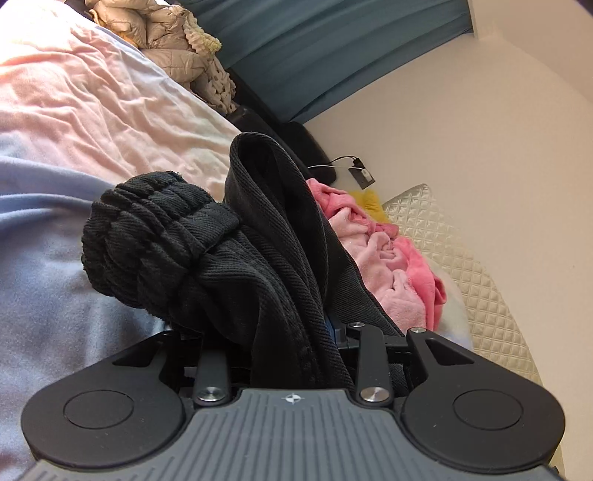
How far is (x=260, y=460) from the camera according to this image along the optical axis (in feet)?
0.134

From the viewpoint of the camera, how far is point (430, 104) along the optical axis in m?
1.357

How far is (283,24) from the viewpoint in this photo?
45.14 inches

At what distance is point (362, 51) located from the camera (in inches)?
56.49

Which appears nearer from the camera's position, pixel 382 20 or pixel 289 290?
pixel 289 290

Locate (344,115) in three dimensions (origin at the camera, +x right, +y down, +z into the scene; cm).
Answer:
(33.8, -87.1, 167.2)

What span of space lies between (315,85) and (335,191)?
132.1cm

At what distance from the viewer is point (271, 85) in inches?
59.12

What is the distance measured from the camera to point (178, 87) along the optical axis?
0.373 metres

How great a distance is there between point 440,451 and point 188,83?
1125mm

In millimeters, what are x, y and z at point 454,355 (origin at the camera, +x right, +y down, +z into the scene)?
(54, 36, 76)

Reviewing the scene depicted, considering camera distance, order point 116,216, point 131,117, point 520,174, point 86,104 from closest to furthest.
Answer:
point 116,216 → point 86,104 → point 131,117 → point 520,174

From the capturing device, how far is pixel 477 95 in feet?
3.961

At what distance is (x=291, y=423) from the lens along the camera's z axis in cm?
5.1

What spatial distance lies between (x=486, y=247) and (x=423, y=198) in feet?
1.198

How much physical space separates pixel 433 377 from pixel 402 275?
1.855 feet

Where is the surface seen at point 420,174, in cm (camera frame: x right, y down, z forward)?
(64.3, -36.6, 126.0)

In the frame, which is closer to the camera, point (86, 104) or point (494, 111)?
point (86, 104)

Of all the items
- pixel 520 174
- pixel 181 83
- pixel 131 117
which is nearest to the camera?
pixel 131 117

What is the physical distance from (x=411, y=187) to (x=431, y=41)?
4.354 ft

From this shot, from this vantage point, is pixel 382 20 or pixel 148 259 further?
pixel 382 20

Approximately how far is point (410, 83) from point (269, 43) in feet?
3.087

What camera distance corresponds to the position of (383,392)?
2.40 inches
